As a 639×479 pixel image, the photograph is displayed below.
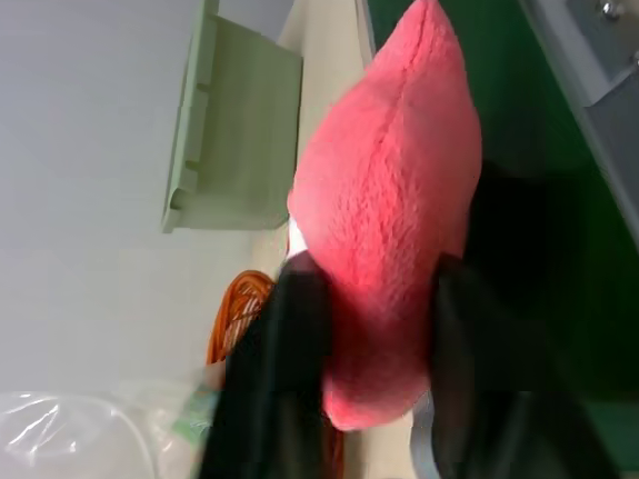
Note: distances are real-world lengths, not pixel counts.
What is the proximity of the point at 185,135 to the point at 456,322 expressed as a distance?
0.43 m

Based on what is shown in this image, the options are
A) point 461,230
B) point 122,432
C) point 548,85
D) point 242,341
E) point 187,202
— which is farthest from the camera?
point 187,202

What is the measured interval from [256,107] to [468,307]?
47.9cm

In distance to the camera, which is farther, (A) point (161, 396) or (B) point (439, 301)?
(A) point (161, 396)

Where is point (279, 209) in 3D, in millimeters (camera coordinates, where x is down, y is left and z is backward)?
(-34, 45, -494)

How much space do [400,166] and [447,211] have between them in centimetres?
1.4

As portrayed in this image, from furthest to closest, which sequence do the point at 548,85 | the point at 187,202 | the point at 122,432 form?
the point at 187,202 → the point at 122,432 → the point at 548,85

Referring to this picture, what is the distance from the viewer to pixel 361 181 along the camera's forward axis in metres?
0.08

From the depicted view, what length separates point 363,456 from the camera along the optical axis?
0.30 meters

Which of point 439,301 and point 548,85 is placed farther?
point 548,85

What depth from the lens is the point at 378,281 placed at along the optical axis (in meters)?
0.08

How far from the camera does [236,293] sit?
0.43 meters

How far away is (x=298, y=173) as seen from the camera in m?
0.10

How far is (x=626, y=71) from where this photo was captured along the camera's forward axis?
0.11m

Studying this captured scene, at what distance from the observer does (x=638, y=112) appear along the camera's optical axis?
10.4 centimetres

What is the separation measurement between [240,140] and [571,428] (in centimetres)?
46.7

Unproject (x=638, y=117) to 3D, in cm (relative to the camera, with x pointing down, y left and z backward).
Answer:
(-3.0, -7.9, -10.4)

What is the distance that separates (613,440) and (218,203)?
1.372 ft

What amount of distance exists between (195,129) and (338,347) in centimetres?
41.9

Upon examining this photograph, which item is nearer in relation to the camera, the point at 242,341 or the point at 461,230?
the point at 242,341

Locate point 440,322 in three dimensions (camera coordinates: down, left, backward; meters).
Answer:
(0.015, -0.022, -0.078)

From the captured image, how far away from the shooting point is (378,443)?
28.6cm

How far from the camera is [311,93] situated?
1.717ft
